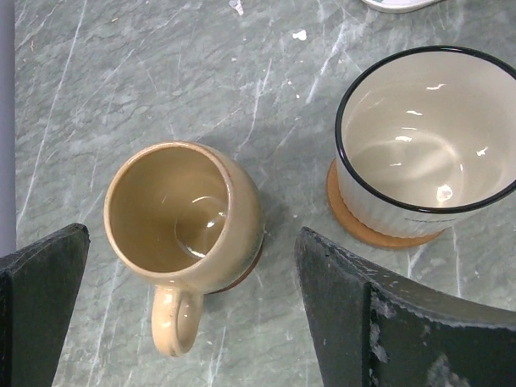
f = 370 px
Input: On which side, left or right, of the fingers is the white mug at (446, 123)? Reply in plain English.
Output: Measured against the claw, the white mug at (446, 123) lies right.
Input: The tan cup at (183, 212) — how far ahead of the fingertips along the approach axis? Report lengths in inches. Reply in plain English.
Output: In the pointing direction, the distance still to close between the jaws and the tan cup at (183, 212) is 3.6 inches.
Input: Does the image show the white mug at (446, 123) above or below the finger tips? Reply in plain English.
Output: In the image, the white mug at (446, 123) is above the finger tips.
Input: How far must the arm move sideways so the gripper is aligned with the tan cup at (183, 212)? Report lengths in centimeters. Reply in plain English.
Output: The off-center distance of the tan cup at (183, 212) from the gripper centerline is 1.1 centimeters to the left.
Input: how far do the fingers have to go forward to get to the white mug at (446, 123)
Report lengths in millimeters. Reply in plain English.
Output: For the fingertips to be even with the white mug at (446, 123), the arm must advance 97 millimeters.
